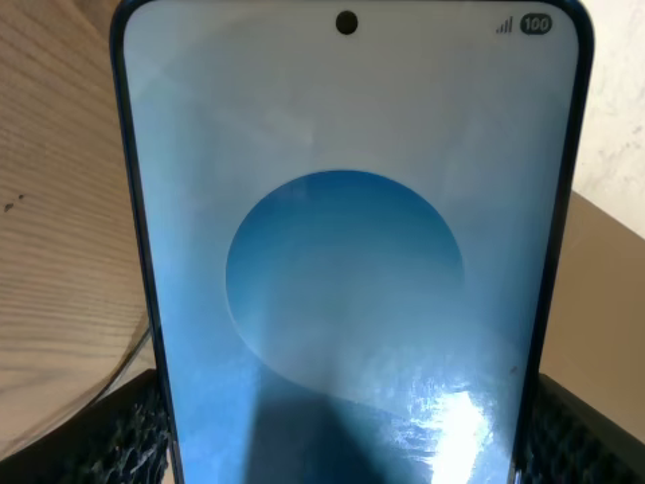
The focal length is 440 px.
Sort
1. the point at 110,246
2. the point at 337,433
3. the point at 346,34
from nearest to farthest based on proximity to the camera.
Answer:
the point at 346,34 < the point at 337,433 < the point at 110,246

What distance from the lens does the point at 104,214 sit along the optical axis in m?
0.22

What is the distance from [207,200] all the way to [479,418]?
0.218ft

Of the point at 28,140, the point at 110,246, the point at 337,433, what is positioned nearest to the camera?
the point at 337,433

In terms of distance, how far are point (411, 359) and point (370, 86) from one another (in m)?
0.05

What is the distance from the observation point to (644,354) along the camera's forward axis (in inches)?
26.20

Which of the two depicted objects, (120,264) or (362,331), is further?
(120,264)

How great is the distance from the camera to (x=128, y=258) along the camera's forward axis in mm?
256

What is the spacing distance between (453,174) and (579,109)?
2.2 centimetres

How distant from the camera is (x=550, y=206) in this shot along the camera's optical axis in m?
0.07

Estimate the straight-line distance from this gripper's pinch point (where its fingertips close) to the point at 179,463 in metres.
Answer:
0.04

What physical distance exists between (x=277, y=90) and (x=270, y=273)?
0.03 metres

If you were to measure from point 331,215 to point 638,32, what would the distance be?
0.51 meters

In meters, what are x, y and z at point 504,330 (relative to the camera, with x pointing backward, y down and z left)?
(-0.078, 0.016, -0.034)

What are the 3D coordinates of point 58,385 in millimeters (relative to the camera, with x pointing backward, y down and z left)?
(-292, 93, 171)

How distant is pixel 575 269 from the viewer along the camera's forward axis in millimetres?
736

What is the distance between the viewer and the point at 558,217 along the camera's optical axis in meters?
0.07

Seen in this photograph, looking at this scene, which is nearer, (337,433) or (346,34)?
(346,34)

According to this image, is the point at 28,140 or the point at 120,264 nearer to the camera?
the point at 28,140

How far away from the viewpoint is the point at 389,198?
7.3 cm

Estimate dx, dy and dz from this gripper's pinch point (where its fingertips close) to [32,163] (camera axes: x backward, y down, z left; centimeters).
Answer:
(-8.4, -6.5, 11.9)

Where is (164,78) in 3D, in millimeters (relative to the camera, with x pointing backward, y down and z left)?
(-71, -26, 25)

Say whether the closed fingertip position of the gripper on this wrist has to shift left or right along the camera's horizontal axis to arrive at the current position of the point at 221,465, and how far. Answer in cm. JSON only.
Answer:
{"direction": "left", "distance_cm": 2.7}

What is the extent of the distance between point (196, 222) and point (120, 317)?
0.796 ft

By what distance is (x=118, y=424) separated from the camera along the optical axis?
2.96 inches

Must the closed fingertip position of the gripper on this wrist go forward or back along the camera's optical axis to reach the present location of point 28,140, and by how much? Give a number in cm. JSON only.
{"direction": "forward", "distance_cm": 7.6}

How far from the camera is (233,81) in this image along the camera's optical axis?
7.0cm
